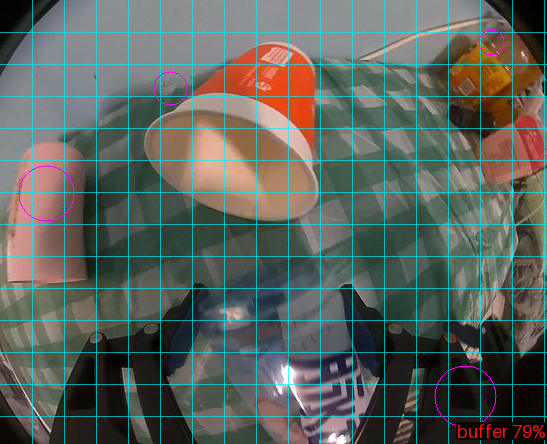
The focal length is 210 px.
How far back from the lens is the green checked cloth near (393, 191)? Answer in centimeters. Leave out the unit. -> 16.0
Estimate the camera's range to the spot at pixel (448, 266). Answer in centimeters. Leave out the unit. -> 15.8
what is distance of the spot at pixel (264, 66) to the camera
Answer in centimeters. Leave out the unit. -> 8.0
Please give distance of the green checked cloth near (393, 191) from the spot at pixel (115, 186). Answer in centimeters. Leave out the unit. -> 23.3
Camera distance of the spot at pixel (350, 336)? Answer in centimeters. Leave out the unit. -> 8.0
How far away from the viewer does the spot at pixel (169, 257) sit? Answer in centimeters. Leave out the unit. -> 13.0
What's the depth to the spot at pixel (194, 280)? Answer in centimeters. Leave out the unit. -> 13.1
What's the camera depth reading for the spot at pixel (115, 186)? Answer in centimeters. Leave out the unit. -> 13.0
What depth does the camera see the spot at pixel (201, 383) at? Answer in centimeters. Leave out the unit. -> 11.9
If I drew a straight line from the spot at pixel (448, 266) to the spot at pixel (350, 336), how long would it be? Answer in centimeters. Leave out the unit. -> 16.7
